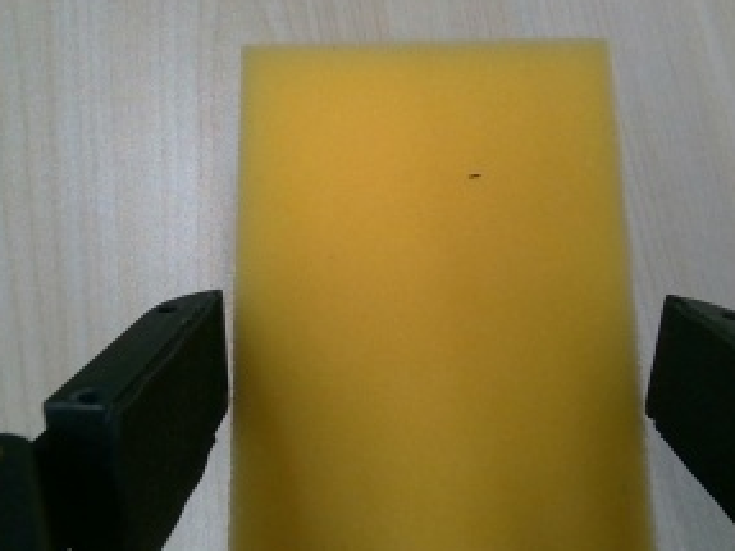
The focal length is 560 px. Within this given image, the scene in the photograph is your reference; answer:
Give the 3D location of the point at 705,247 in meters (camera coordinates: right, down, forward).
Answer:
(0.080, -0.007, 0.129)

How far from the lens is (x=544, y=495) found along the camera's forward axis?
0.076 metres

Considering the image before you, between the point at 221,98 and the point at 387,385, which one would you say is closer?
the point at 387,385

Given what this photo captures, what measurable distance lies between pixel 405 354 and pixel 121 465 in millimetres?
39

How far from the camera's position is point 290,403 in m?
0.081

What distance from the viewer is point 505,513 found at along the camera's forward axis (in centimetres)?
7.6

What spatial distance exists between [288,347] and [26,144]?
103 millimetres

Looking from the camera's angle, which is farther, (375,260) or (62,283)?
(62,283)

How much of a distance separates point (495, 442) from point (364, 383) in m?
0.020

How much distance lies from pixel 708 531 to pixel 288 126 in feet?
0.397

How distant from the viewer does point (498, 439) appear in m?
0.078

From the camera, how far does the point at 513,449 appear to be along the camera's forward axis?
77 mm

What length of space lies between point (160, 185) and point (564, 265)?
0.099 m

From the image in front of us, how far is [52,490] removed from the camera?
0.062 meters

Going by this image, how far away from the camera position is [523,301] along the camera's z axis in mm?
81

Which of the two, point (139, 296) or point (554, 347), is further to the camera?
point (139, 296)

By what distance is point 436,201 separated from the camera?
0.083 m

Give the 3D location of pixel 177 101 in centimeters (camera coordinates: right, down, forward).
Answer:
(-4.8, -4.4, 14.1)

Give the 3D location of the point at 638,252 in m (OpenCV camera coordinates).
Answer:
(0.064, -0.005, 0.130)

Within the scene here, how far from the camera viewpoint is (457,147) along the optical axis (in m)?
0.084
